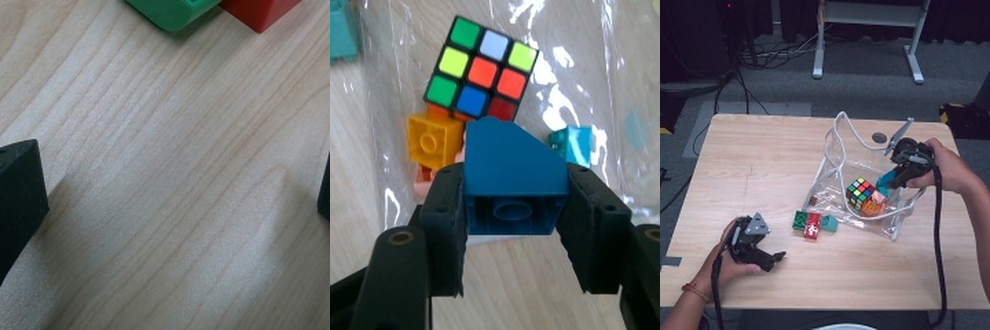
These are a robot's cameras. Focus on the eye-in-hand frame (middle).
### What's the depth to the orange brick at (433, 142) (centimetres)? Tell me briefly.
The depth of the orange brick at (433, 142) is 19 cm.

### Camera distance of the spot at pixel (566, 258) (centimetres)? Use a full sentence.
In camera coordinates, the spot at pixel (566, 258) has a depth of 25 cm.

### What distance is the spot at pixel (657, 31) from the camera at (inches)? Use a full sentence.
The spot at pixel (657, 31) lies at roughly 10 in from the camera.

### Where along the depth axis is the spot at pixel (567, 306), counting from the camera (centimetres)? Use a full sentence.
The camera sees the spot at pixel (567, 306) at a depth of 25 cm.

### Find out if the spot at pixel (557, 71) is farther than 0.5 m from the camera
No

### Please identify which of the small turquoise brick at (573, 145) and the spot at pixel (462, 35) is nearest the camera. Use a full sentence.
Looking at the small turquoise brick at (573, 145) and the spot at pixel (462, 35), the camera sits closer to the spot at pixel (462, 35).

